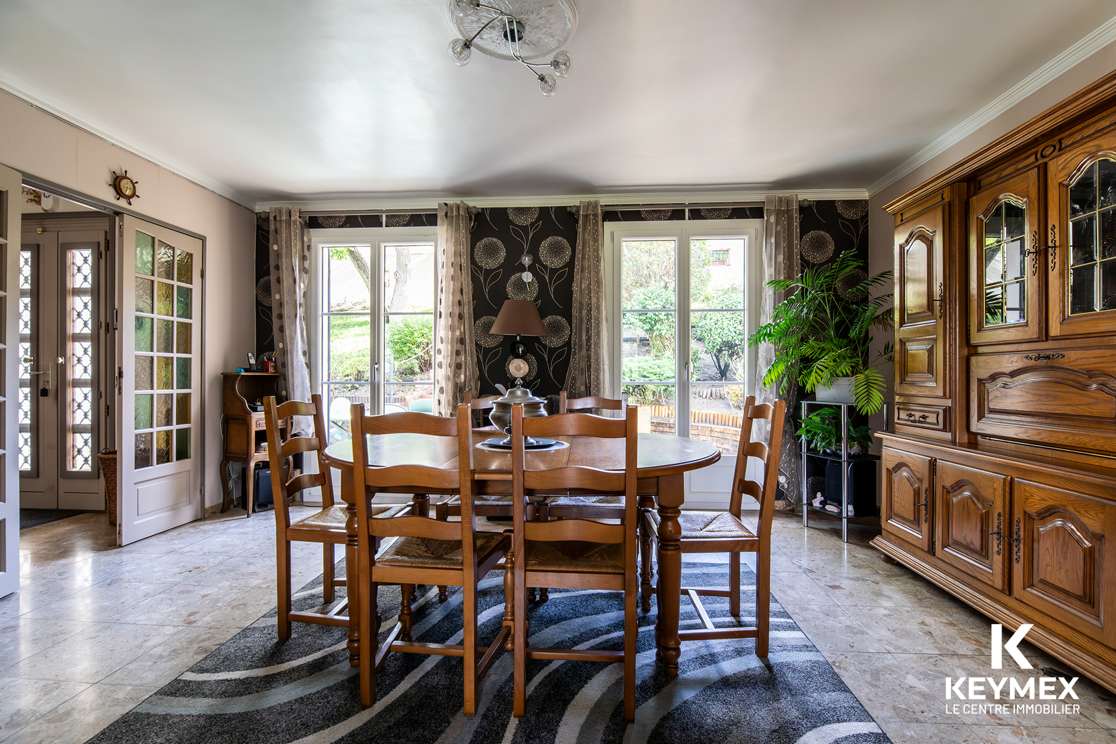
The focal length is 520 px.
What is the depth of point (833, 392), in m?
3.711
